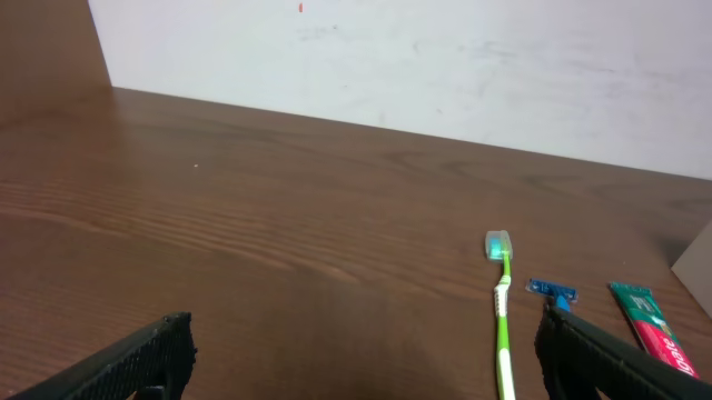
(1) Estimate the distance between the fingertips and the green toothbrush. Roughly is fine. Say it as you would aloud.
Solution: Twelve inches
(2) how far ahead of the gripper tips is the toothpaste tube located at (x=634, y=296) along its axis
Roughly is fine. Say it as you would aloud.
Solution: Seven inches
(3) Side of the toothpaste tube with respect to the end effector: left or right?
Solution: Right
